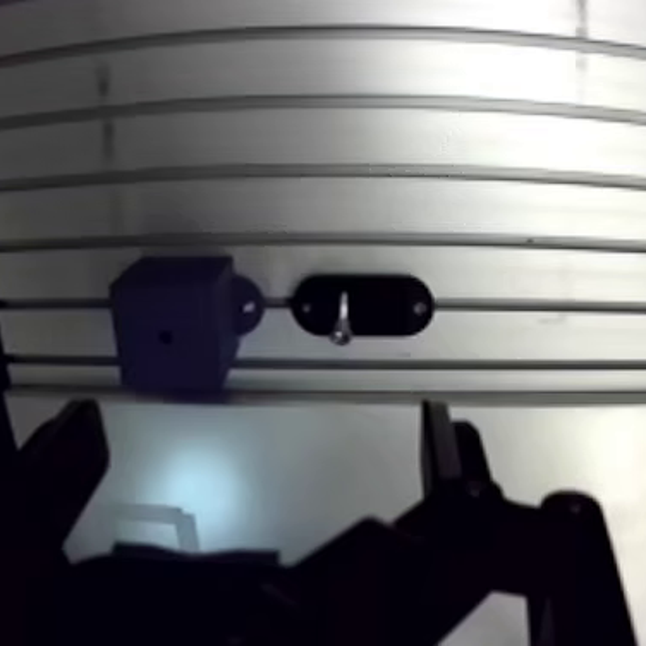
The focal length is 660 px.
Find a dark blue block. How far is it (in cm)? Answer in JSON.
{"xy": [184, 306], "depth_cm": 42.0}
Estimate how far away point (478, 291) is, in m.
0.491
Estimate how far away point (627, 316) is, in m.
0.501
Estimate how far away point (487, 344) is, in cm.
50.8
